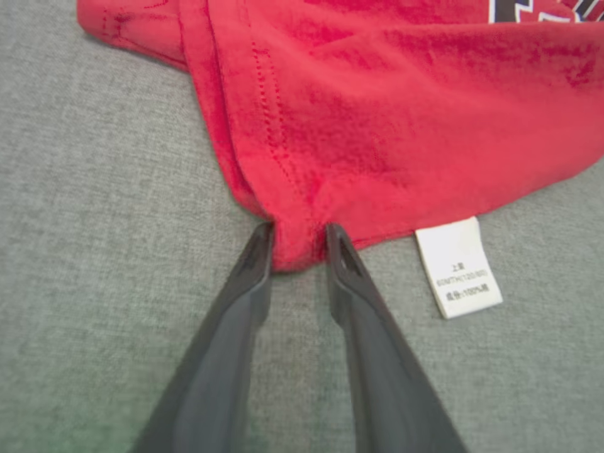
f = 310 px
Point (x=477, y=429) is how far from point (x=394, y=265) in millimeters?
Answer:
56 millimetres
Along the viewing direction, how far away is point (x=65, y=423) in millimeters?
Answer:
65 millimetres
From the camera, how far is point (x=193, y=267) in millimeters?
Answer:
86 millimetres
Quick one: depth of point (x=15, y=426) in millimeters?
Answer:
62 millimetres
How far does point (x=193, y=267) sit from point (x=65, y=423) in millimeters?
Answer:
45 millimetres
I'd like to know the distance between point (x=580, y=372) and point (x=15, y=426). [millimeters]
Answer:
175 millimetres
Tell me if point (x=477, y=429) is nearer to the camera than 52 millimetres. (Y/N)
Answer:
N
